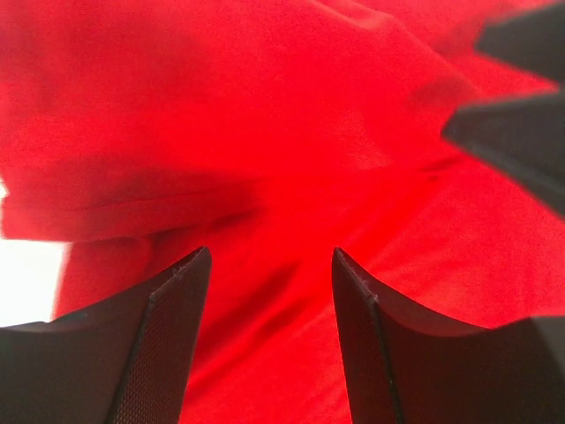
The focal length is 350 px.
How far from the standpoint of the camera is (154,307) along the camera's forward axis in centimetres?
8.7

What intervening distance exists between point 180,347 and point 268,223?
79mm

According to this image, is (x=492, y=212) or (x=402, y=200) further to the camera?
(x=492, y=212)

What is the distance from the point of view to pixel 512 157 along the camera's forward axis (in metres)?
0.12

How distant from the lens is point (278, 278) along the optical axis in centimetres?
18.0

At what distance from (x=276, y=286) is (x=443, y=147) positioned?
4.93 inches

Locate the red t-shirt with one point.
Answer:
(265, 132)

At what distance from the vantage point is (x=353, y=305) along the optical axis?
102 millimetres

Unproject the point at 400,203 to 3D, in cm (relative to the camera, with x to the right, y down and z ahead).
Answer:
(7.3, -0.7, 21.6)

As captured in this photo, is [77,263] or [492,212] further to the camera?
[492,212]

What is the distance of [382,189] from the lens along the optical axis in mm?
205

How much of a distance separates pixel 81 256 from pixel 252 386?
0.368 feet

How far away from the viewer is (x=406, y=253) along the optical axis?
0.743 feet

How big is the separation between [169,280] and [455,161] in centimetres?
19.7

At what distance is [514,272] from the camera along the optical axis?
0.914 ft

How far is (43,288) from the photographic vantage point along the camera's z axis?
0.13m

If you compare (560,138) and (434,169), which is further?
(434,169)

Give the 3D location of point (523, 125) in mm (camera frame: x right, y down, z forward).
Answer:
(75, -28, 107)
